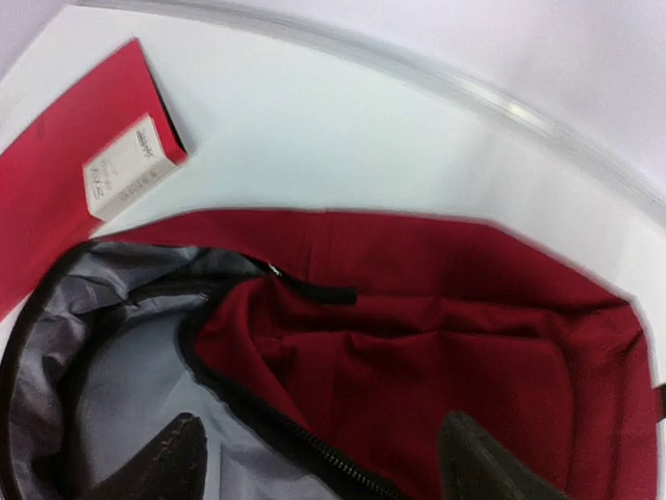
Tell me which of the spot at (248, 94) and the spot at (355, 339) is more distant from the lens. spot at (248, 94)
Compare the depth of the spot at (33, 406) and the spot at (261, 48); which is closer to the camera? spot at (33, 406)
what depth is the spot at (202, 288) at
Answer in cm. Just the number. 22.1
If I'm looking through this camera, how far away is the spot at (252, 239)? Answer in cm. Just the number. 21.1
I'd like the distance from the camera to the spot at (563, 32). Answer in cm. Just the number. 18.7
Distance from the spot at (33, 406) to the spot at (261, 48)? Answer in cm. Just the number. 35.4
